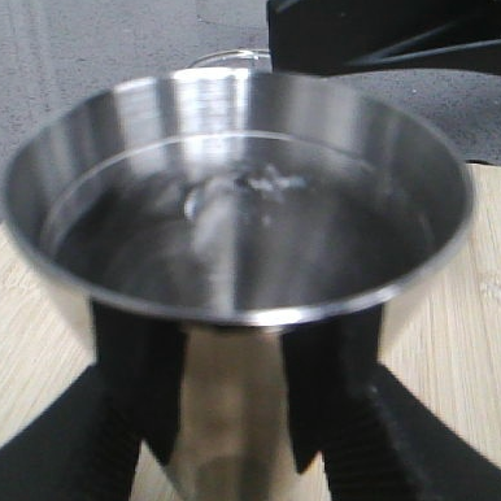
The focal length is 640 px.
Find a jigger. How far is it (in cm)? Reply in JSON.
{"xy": [235, 227], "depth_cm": 9.7}
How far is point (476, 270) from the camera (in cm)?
23.0
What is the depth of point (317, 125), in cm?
9.2
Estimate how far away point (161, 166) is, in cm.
9.5
